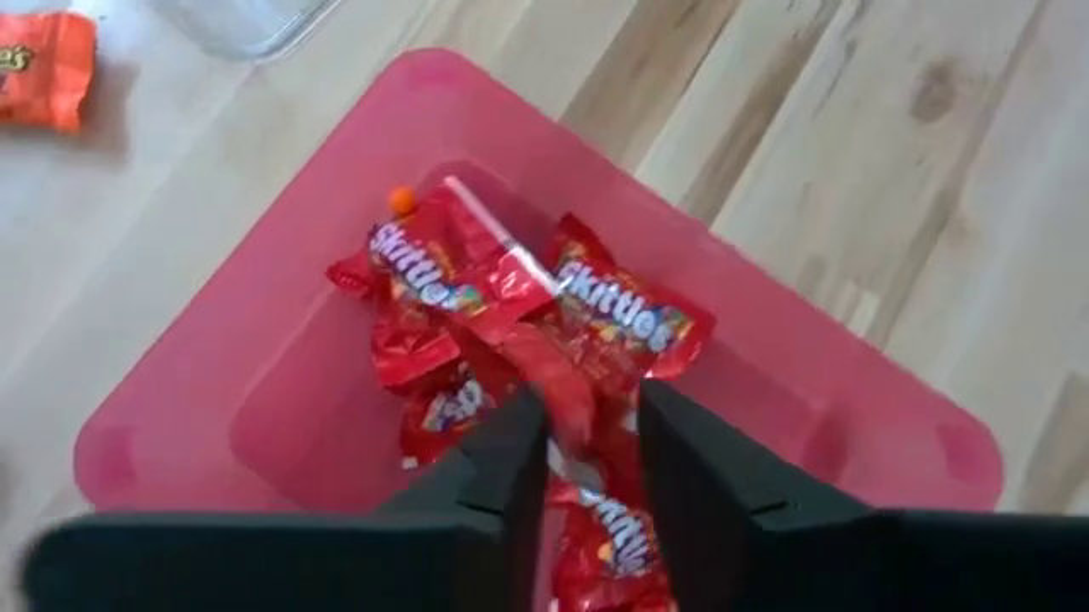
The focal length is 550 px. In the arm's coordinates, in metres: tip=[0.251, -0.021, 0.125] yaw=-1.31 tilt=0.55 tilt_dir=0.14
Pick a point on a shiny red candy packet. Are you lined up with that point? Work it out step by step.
Shiny red candy packet: at (610, 578)
Going straight down, the gripper lands at: (550, 413)
Gap right in the picture ≈ 0.021 m
Gap up in the picture ≈ -0.064 m
Picture right, in the arm's axes = (cos(yaw), sin(yaw)) = (cos(-1.31), sin(-1.31)) = (0.258, -0.966)
Picture up, in the arm's axes = (-sin(yaw), cos(yaw)) = (0.966, 0.258)
Move = gap right × picture right + gap up × picture up = 0.021 × (0.258, -0.966) + (-0.064) × (0.966, 0.258) = (-0.056, -0.037) m
Target = tip + move = (0.251, -0.021) + (-0.056, -0.037) = (0.195, -0.058) m
Length of the move = √((-0.056)² + (-0.037)²) = 0.067 m
Lined up (within 0.02 m)? 0.067 ≥ 0.02, so no
